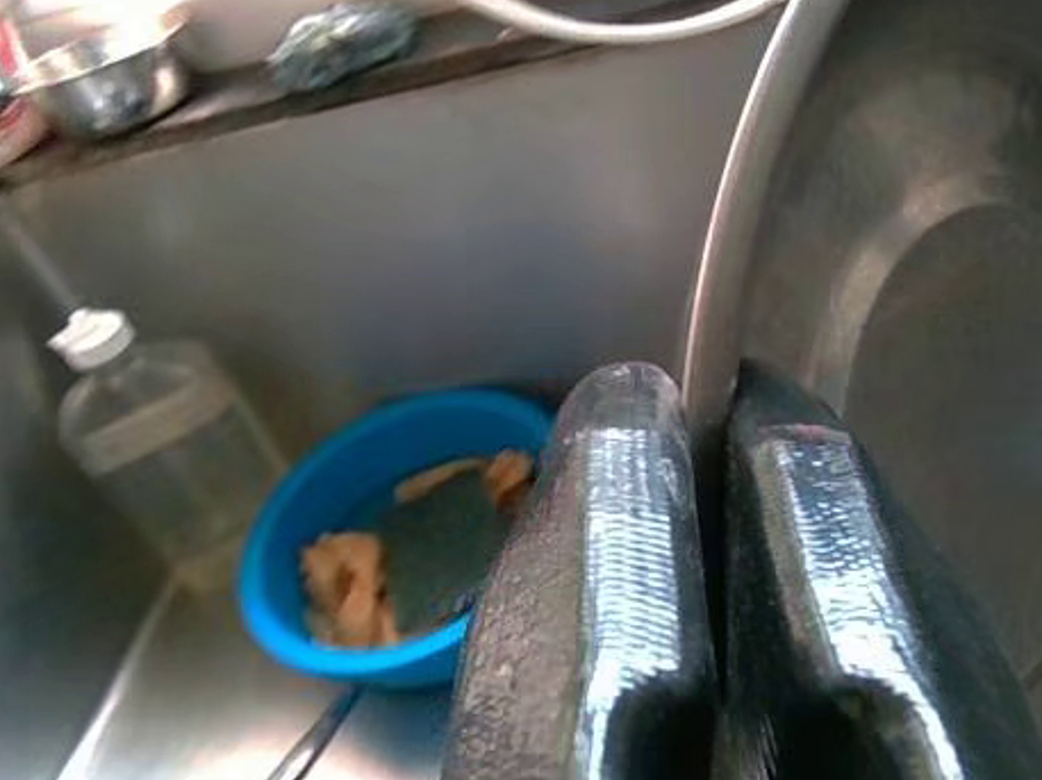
> relative to the small steel bowl seen at (114, 80), is the blue bowl seen at (335, 490) left or right in the picture?
right
> With fingers that open to 0.14 m, is the small steel bowl seen at (114, 80) narrow enough for the gripper to close around it?
yes
> Down or up in the picture: which way must the small steel bowl seen at (114, 80) go to end up at the blue bowl seen at (335, 490)?
down
